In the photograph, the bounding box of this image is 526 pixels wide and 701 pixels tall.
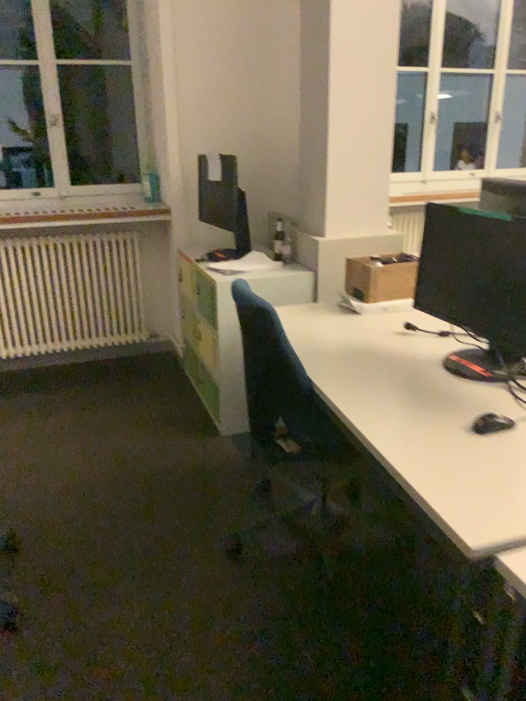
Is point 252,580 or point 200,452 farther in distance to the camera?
point 200,452

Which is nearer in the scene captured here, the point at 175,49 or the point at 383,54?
the point at 383,54

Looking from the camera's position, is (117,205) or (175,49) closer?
(175,49)

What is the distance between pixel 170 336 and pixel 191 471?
5.31 ft

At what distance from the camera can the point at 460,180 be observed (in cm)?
424

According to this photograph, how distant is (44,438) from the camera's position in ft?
9.66

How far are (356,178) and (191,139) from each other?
113 centimetres

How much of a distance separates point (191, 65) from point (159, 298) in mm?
1488

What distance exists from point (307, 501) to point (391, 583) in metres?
0.47

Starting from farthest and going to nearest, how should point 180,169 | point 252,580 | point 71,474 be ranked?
point 180,169 > point 71,474 > point 252,580

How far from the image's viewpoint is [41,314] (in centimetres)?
369

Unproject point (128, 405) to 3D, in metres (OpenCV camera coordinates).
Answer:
(-0.76, 0.36, 3.32)

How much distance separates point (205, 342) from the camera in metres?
3.07

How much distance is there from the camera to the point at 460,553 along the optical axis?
108 centimetres

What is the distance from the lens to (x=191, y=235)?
3666 millimetres

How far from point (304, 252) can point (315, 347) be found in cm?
111

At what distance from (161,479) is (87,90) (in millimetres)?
3137

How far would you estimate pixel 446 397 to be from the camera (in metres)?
1.66

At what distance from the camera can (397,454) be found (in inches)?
54.1

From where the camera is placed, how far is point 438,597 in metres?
1.71

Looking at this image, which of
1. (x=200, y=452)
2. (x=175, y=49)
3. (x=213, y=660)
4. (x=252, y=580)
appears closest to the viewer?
(x=213, y=660)

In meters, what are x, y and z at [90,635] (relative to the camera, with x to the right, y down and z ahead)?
(-0.52, 0.89, 1.78)

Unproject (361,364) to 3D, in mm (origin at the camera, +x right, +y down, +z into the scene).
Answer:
(324, 70, 1893)
